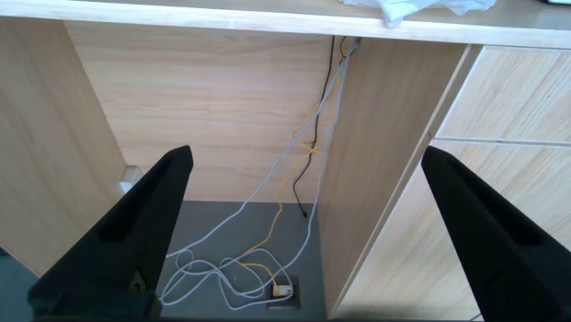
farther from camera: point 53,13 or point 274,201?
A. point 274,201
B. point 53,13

A. point 274,201

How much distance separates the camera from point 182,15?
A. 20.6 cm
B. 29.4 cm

B. 29.4 cm

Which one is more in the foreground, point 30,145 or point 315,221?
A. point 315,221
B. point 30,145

B. point 30,145

